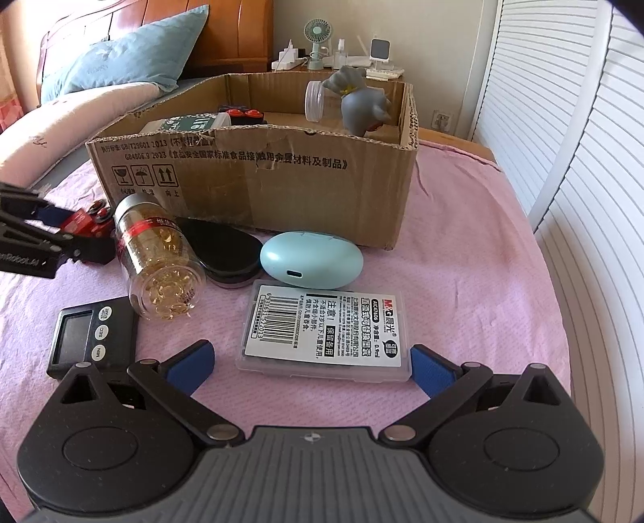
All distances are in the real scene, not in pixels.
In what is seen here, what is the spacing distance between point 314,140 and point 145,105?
35.93 inches

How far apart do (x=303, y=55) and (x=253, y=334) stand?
1.17 m

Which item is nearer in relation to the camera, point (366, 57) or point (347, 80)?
point (347, 80)

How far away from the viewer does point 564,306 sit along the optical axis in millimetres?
347

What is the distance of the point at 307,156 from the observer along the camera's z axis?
153 mm

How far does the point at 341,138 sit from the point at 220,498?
0.15 meters

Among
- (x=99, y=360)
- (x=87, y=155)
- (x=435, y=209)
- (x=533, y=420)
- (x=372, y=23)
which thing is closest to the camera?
(x=533, y=420)

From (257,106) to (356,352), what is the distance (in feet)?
1.18

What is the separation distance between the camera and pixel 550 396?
0.06m

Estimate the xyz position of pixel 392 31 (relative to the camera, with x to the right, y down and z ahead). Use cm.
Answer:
(30.5, -94.4, 83.3)

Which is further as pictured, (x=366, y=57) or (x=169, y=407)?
(x=366, y=57)

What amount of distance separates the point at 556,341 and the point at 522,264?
70 mm

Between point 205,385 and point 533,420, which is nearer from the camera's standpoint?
point 533,420

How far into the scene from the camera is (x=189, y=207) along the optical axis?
202 millimetres

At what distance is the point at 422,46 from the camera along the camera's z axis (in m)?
0.85

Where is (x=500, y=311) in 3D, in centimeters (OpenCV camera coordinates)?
(12.1, 2.3, 16.5)

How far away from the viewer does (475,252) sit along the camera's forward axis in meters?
0.20

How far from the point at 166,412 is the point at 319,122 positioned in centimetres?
34.5

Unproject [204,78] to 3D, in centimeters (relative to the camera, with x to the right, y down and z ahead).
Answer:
(-41.5, -76.2, 91.0)

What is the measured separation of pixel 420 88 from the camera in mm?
990

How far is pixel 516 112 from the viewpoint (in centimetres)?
60.9

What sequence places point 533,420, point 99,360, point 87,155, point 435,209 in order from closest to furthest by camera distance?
point 533,420
point 99,360
point 435,209
point 87,155

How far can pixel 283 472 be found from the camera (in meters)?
0.04
